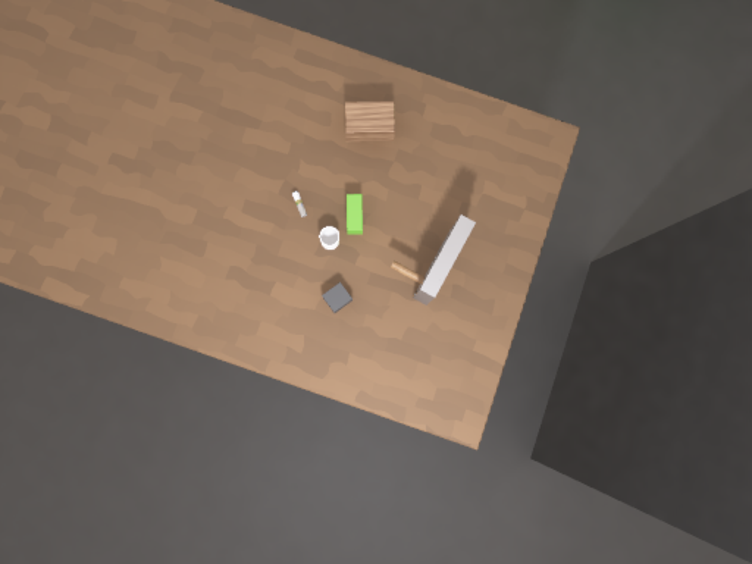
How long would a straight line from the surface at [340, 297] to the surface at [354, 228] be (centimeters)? 11.5
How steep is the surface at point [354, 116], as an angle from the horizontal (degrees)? 1
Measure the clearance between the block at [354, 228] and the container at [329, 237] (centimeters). 1.4
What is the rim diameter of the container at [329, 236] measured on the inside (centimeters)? 2.9
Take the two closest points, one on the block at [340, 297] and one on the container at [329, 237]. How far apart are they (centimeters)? 6.0
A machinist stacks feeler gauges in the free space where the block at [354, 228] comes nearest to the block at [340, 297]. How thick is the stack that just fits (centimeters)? 8.5
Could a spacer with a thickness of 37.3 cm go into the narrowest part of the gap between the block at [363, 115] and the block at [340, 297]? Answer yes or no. no
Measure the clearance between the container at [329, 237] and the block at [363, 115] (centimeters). 15.7
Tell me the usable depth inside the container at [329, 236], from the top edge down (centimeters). 2.8
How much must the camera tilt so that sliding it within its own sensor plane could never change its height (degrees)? 8
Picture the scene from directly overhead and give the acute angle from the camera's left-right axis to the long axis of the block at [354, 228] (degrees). 89
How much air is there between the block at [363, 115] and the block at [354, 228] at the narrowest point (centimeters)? 10.0
